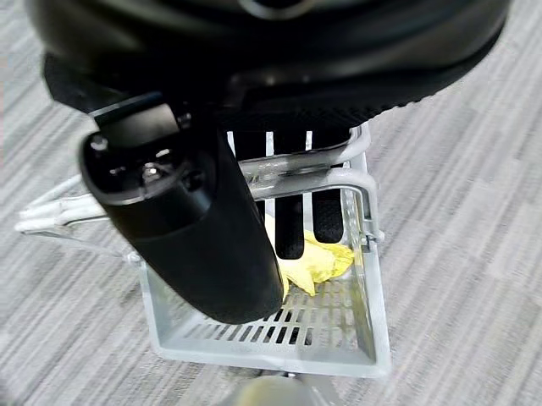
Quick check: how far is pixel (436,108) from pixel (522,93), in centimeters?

Approximately 24.0 cm.

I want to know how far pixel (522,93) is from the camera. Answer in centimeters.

Approximately 69.0 cm.

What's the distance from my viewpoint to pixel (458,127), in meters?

Approximately 0.680 m.

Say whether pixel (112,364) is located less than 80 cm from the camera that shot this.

Yes.

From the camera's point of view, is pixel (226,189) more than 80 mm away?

No.

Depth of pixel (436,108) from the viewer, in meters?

Approximately 0.702 m.

